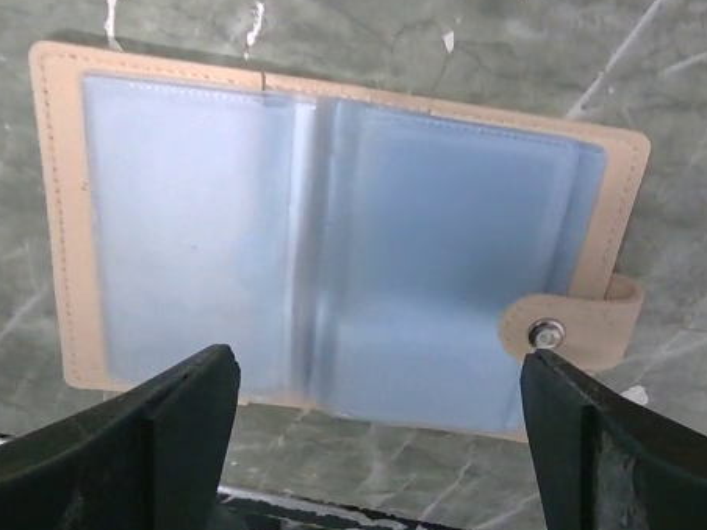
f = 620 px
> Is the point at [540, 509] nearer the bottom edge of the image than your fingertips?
yes
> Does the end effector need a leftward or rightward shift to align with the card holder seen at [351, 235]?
left
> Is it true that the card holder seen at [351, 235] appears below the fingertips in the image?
no
